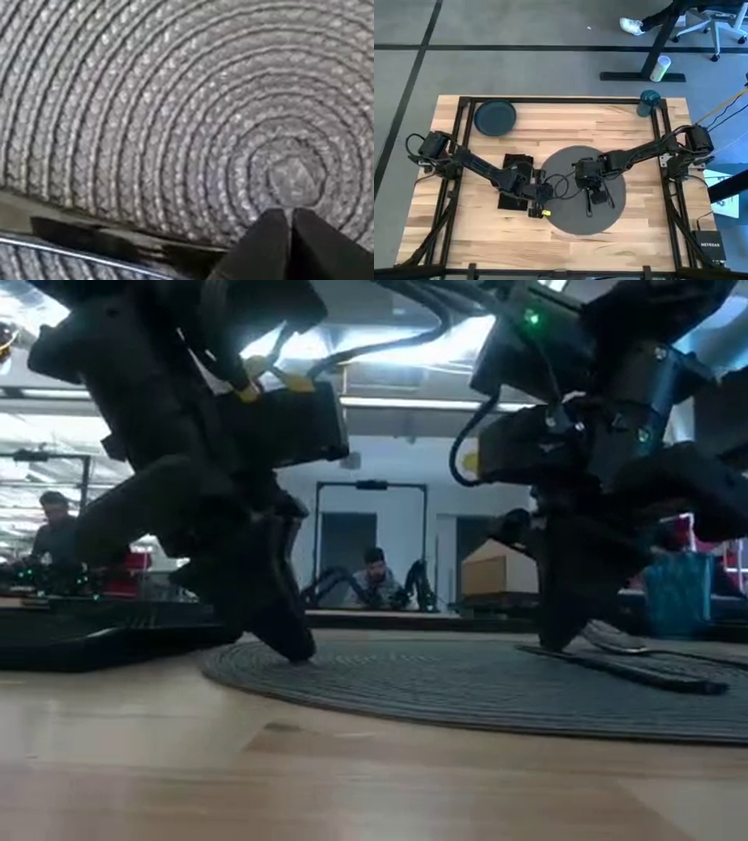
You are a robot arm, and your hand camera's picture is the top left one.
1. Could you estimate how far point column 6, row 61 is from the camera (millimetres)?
That's 123 millimetres.
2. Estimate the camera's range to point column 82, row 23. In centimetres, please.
Approximately 12.2 centimetres.
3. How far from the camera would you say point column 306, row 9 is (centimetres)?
About 11.6 centimetres.
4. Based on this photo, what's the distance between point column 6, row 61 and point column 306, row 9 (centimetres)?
About 7.3 centimetres, straight-line.
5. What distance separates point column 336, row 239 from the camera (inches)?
Around 3.3 inches.
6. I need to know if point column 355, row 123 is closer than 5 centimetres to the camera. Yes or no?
No
